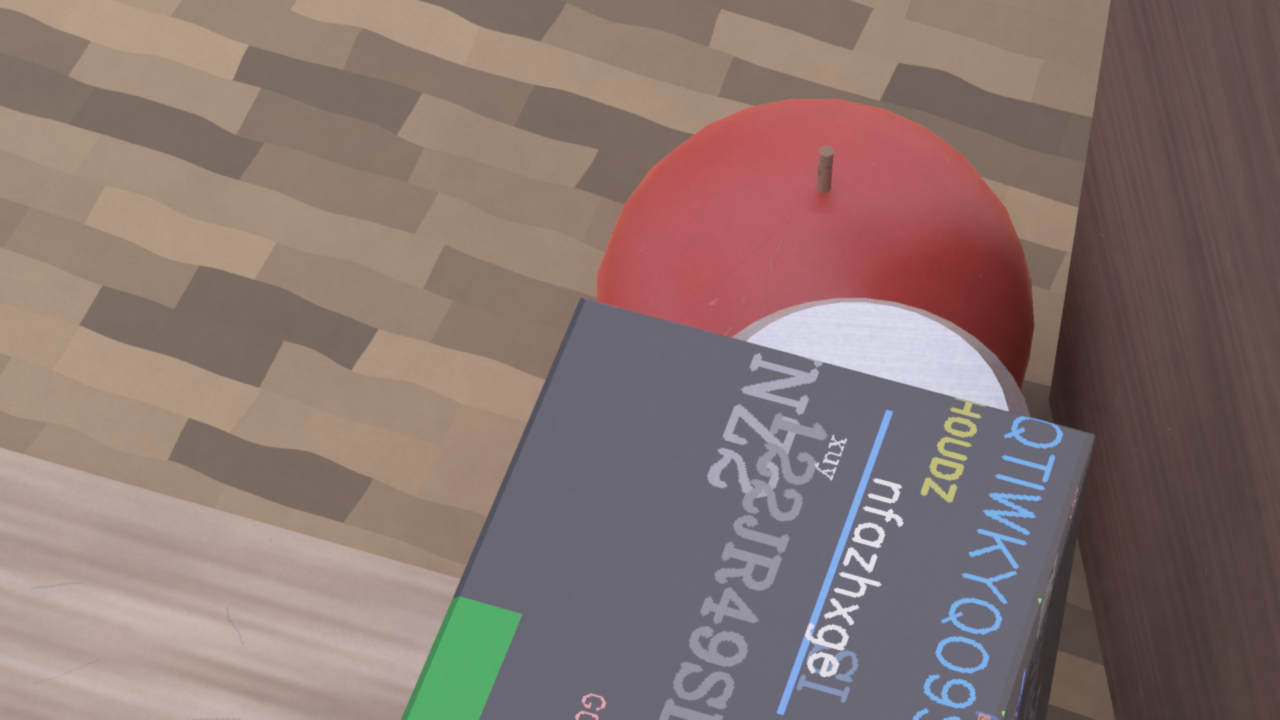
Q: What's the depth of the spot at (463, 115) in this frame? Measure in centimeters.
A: 84.3 cm
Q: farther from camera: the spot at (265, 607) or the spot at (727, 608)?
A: the spot at (265, 607)
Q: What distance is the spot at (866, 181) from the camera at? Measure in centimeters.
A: 73.9 cm
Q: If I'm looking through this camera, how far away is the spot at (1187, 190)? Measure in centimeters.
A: 66.1 cm
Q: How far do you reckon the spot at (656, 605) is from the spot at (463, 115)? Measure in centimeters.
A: 43.0 cm
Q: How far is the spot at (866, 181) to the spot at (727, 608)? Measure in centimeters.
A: 32.5 cm
